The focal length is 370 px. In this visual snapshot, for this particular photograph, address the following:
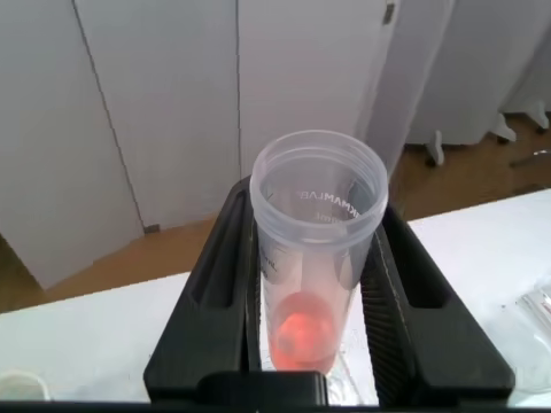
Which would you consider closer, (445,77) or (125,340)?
(125,340)

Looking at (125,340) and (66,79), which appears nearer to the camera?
(125,340)

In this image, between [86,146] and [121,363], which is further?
[86,146]

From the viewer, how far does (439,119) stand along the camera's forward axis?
1.759 m

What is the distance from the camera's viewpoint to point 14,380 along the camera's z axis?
0.349 meters

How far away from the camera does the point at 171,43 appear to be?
3.235 ft

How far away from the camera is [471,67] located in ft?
5.136

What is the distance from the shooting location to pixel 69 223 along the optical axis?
1211mm

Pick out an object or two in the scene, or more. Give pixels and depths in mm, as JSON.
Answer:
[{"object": "tube", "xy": [317, 207], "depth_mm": 117}]

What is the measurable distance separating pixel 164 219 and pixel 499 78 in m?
1.551

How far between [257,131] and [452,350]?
1205 mm

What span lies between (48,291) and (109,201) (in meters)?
0.429

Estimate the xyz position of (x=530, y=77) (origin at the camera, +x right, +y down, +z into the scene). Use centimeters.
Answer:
(134.1, -67.8, 195.1)

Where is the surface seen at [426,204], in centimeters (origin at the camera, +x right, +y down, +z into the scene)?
(66.9, -0.7, 165.6)

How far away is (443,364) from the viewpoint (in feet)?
0.220

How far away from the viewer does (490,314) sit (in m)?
0.521

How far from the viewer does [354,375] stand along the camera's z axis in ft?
1.485

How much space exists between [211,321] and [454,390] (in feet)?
0.149
